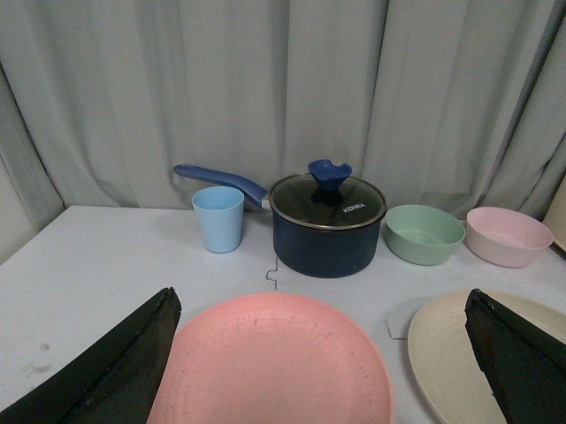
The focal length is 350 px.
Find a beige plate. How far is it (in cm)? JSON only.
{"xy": [433, 370], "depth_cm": 36.7}
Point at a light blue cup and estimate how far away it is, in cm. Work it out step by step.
Pixel: (217, 223)
Endpoints: (217, 186), (217, 252)
Apparent span = 252 − 186 = 66 px
Real span ≈ 10.3 cm
Distance = focal length × real span / apparent span = 350 × 10.3 / 66 = 54.6 cm
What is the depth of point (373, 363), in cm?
35.5
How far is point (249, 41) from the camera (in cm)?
47.4
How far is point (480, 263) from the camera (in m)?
0.542
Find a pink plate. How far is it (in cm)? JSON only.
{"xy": [281, 358], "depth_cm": 38.2}
